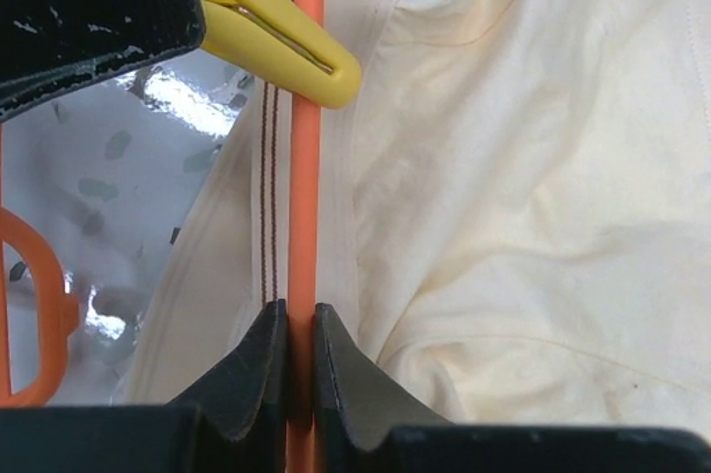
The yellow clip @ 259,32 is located 8 centimetres from the end effector's fingertips.
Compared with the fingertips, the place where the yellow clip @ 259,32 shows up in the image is higher.
